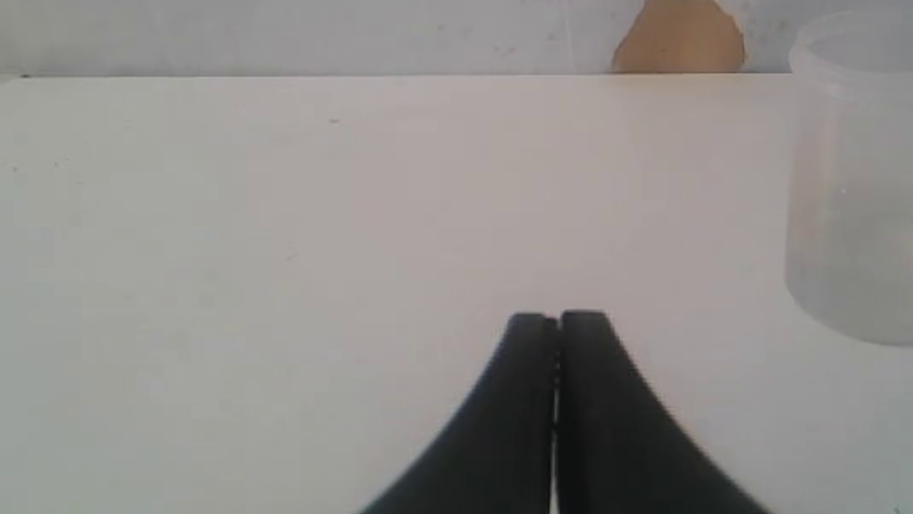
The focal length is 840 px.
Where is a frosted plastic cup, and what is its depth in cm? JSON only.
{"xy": [908, 94], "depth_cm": 34.6}
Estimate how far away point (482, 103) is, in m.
0.68
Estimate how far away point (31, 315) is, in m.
0.45
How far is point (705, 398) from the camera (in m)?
0.38
